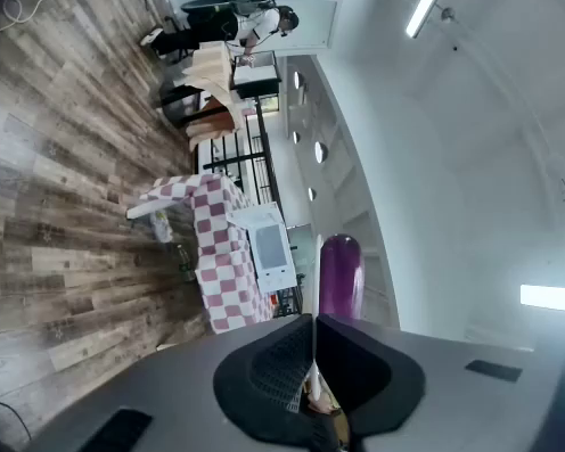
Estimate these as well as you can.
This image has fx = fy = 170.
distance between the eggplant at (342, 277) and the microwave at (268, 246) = 40.4 inches
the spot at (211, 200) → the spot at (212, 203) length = 0.6 inches
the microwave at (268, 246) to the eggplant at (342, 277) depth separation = 39.8 inches
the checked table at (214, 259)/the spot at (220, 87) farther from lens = the spot at (220, 87)
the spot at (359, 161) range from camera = 82.0 inches
